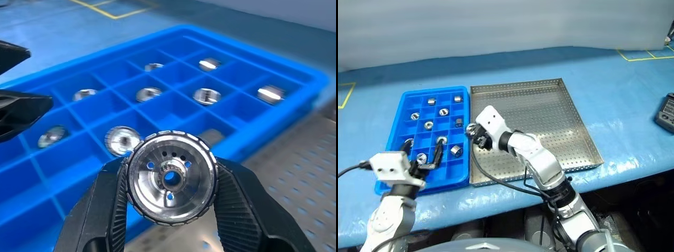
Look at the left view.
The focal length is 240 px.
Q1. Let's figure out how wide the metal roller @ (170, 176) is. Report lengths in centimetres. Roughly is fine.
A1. 3

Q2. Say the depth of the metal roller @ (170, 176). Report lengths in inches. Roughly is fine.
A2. 4

